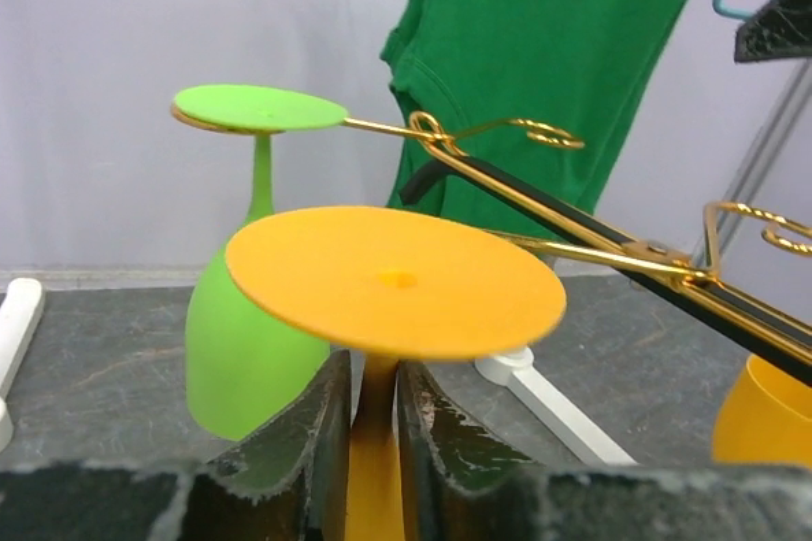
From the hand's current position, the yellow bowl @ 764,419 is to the right.
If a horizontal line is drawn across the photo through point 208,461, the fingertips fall above it.
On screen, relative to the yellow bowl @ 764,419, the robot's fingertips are higher.
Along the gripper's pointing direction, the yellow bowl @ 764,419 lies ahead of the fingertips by 6.7 centimeters.
